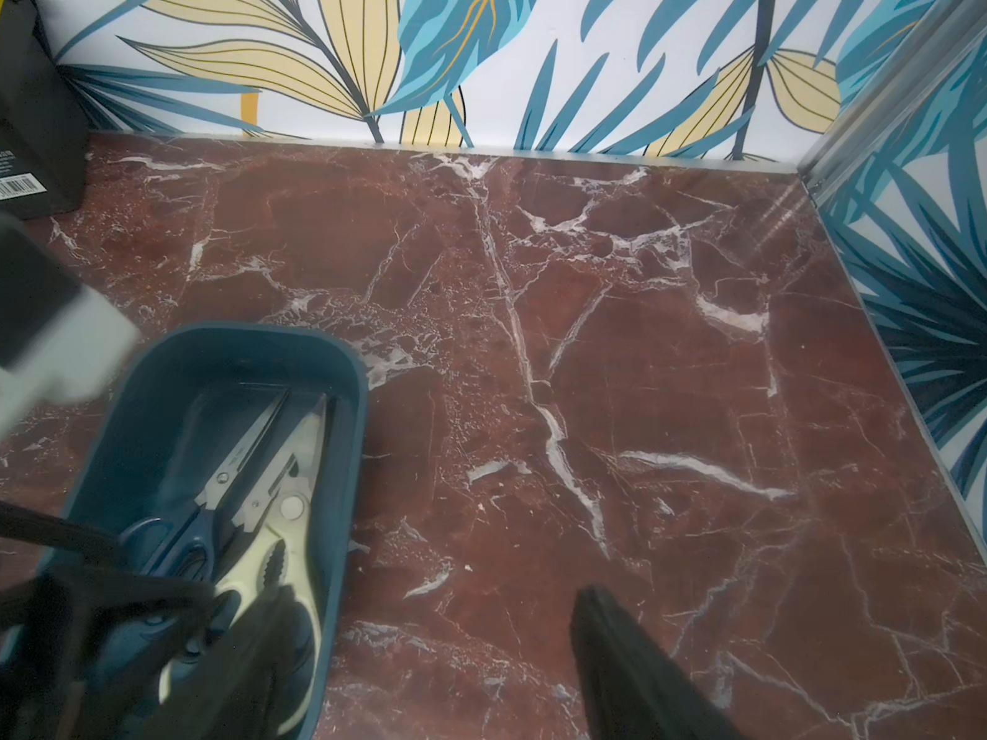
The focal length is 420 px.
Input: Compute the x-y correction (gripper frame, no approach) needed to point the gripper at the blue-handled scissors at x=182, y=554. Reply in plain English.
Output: To center the blue-handled scissors at x=182, y=554 on the tool axis, the gripper moves 161 millimeters left and 132 millimeters down.
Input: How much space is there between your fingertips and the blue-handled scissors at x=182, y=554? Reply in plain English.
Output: The Euclidean distance from the gripper fingertips to the blue-handled scissors at x=182, y=554 is 243 millimeters.
